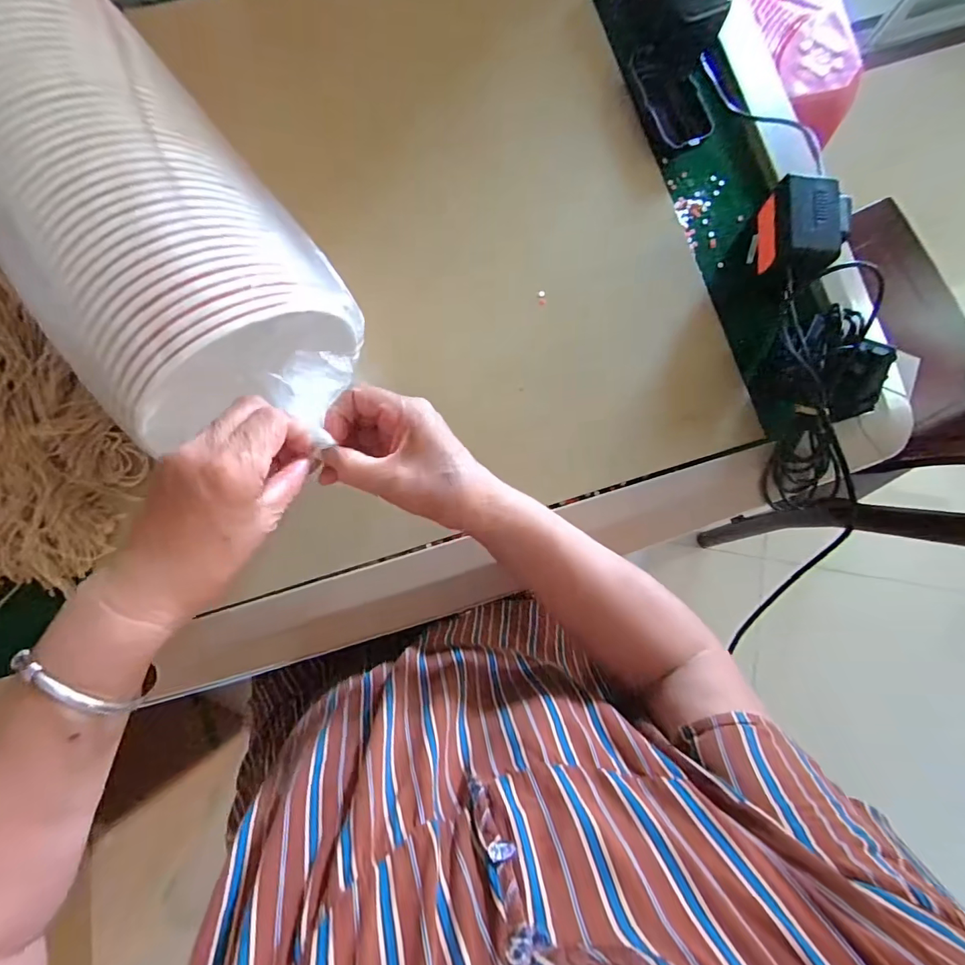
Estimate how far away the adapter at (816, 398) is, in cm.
42.8
